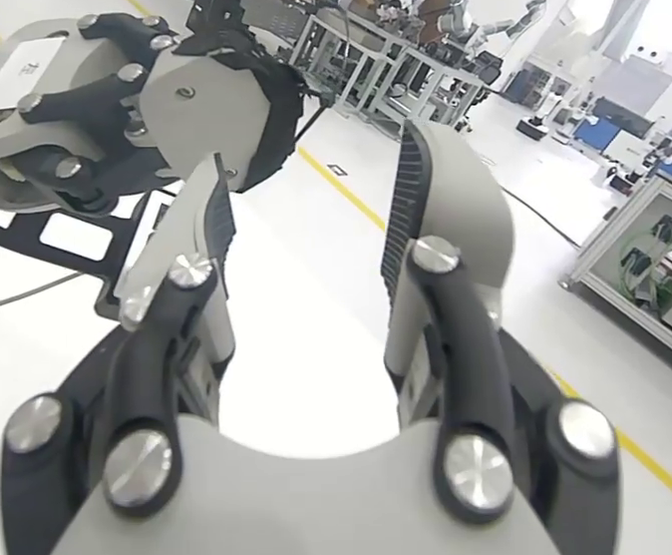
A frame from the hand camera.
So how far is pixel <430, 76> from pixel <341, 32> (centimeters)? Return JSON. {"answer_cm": 94.8}
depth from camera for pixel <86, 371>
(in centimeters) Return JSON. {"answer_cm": 7.8}
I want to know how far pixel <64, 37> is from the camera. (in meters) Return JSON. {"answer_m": 0.150}
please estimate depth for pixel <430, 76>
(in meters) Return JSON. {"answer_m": 3.943}
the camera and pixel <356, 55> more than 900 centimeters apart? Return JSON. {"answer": false}
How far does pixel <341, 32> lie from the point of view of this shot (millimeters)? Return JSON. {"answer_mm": 3759}
